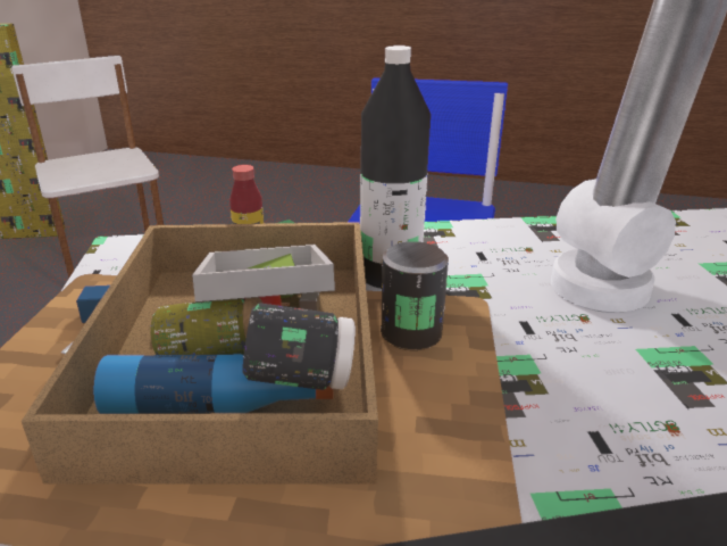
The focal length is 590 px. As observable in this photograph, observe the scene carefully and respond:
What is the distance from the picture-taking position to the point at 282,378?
531 mm

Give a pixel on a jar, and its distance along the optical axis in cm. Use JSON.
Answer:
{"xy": [202, 327], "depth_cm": 59.9}

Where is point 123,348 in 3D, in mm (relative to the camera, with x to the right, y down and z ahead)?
(-288, 91, 692)

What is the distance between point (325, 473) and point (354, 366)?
0.167m

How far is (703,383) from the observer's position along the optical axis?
0.666 m

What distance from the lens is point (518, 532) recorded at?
0.476 metres

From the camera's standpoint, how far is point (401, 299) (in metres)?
0.669

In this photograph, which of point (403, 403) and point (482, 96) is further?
point (482, 96)

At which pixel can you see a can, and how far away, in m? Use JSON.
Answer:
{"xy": [414, 295], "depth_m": 0.662}

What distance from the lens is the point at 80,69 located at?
2.354 metres

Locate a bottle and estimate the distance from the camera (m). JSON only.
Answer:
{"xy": [186, 386], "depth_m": 0.560}

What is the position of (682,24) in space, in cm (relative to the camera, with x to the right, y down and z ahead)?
(33.7, -26.3, 66.0)

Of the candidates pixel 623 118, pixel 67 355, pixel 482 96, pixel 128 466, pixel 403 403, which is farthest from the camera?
pixel 482 96

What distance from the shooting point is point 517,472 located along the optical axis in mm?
549

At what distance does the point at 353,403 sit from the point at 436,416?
85mm

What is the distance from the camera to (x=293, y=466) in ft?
1.691

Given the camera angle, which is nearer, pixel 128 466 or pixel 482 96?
pixel 128 466

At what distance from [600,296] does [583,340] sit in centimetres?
7.6

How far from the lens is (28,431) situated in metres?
0.485

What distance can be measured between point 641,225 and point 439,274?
0.265 meters
